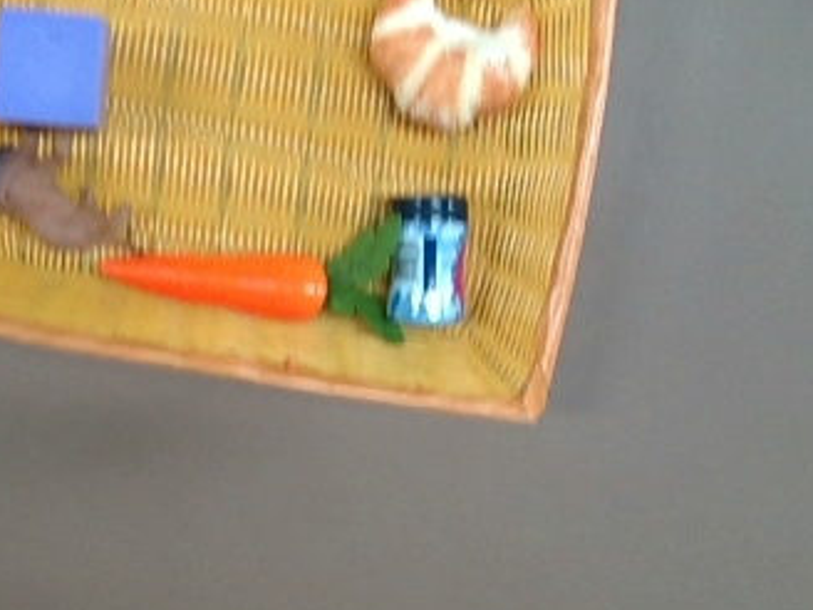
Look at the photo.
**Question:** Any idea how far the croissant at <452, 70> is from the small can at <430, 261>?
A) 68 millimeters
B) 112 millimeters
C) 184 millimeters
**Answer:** B

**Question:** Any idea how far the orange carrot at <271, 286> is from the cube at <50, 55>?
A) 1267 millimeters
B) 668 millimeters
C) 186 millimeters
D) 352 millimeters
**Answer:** C

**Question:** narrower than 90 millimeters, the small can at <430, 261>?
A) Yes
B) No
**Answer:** A

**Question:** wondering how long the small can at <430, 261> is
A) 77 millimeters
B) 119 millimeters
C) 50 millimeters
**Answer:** A

